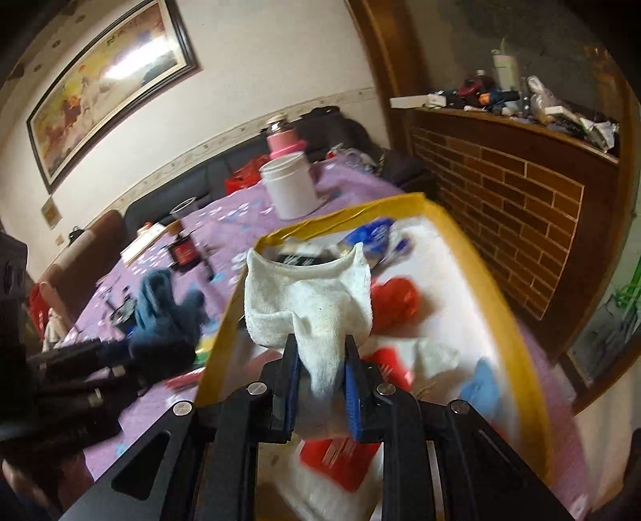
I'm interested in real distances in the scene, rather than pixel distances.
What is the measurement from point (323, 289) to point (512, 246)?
2.883 ft

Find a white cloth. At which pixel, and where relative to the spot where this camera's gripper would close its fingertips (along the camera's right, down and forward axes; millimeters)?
(309,305), offset (-5, -22, -5)

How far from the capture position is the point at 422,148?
3.458 ft

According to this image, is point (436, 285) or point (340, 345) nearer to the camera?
point (340, 345)

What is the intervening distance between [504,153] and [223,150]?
1.679 meters

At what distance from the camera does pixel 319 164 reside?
586 mm

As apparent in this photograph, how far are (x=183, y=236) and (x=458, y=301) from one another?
43.8cm

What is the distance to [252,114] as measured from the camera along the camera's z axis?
1.407m

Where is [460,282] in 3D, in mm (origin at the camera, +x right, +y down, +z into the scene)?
(137, 6, 204)

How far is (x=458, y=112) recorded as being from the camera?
24.66 inches

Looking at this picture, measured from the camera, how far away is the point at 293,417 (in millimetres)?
73

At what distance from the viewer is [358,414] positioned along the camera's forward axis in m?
0.069

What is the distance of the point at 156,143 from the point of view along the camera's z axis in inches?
53.42

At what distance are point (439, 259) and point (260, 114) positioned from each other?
1703 mm

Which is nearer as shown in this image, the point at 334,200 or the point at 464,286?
the point at 464,286

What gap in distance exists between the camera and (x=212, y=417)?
0.218 feet

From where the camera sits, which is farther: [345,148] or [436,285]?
[345,148]

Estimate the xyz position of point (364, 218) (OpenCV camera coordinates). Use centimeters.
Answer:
(6.2, -7.4, 30.3)
